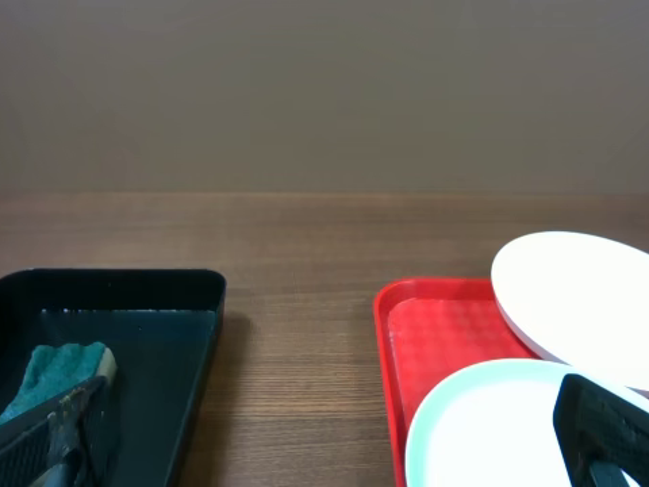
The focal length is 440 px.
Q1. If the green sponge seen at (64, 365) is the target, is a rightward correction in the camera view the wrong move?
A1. yes

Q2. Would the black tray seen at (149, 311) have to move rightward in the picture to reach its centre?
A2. yes

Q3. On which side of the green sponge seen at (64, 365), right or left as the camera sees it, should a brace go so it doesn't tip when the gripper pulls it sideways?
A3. right

